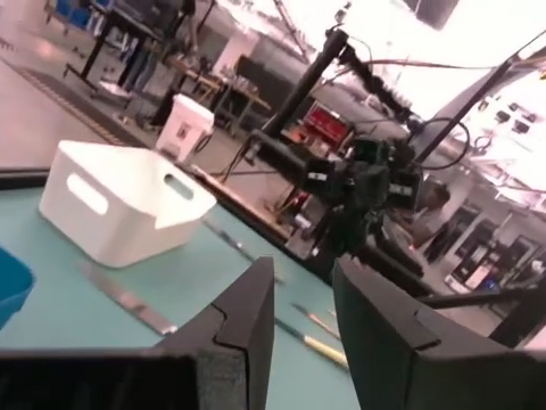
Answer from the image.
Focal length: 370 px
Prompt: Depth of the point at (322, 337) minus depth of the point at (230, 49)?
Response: approximately -4.36 m

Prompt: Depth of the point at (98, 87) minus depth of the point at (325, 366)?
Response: approximately 3.71 m

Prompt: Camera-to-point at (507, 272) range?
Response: approximately 4.16 m

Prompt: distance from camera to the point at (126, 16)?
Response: approximately 3.93 m

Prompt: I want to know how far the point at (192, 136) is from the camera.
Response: approximately 3.73 m

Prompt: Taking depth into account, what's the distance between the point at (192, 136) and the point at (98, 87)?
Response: approximately 1.42 m

